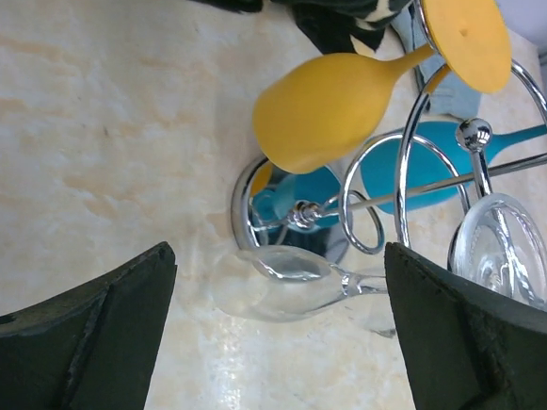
### Do you think pixel (250, 381) or pixel (471, 274) is closer to the camera?
Pixel (471, 274)

### What's the camera depth reading for pixel (281, 53)? Roughly is fine.
433 millimeters

### Need the closer of pixel (461, 57) and pixel (113, 57) to the camera.
Pixel (461, 57)

### What's the as-the-crow-flies distance from pixel (250, 381) to pixel (461, 57)? Roughly is fine.
317 millimeters

### What's the depth of pixel (170, 16) in this frame? Roughly is fine.
366 millimeters

